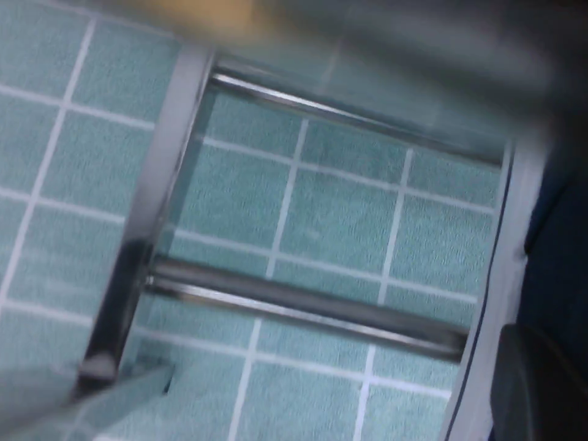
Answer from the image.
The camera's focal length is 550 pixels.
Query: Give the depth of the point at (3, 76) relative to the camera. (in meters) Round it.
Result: 0.23 m.
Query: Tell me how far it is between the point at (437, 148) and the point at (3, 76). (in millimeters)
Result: 183 mm.
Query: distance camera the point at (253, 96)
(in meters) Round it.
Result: 0.24 m.
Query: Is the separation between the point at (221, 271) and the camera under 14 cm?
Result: No.
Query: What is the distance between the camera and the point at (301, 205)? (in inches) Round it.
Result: 9 in.
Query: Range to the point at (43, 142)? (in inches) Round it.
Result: 9 in.
